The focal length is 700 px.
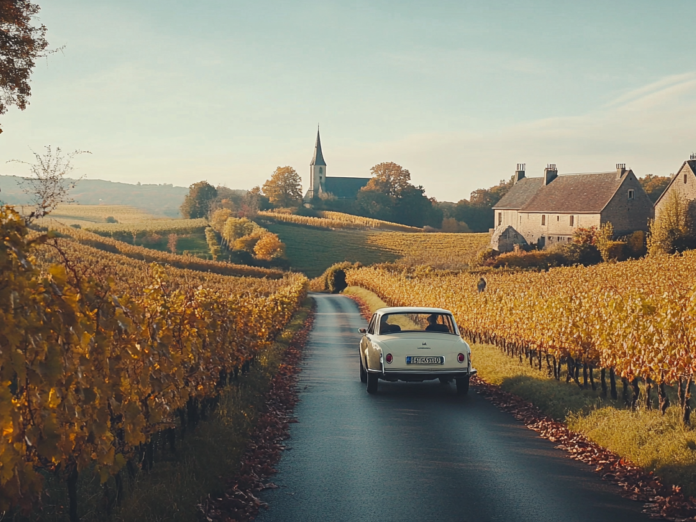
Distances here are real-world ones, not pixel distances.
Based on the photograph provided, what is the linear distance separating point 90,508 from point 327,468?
3044 mm

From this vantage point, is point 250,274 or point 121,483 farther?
point 250,274

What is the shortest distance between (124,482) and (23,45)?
17689mm

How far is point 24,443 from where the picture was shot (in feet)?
17.0

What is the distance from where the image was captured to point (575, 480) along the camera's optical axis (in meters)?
8.50

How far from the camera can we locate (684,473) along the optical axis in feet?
26.8

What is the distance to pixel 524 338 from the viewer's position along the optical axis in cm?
1874

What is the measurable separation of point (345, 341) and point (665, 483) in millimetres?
19784

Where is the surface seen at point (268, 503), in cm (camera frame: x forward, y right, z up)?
(775, -86, -267)

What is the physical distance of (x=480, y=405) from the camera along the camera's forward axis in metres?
13.8

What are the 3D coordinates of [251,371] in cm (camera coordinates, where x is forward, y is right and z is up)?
(1711, -232, -267)

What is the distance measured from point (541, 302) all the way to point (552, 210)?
5910cm

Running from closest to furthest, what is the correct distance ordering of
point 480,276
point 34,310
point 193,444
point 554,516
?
1. point 34,310
2. point 554,516
3. point 193,444
4. point 480,276

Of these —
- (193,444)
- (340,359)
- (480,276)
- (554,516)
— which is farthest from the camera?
(480,276)

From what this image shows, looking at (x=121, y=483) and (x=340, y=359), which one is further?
(x=340, y=359)

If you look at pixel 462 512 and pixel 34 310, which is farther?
pixel 462 512

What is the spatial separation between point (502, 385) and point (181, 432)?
8421mm

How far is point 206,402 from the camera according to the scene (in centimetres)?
1148

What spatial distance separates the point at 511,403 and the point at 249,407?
5246 millimetres

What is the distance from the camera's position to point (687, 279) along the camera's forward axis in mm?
34191

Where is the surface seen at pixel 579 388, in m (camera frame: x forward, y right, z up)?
(14.42, 4.81, -2.65)

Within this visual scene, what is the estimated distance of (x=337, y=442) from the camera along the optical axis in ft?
34.7

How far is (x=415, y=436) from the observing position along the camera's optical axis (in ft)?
35.7
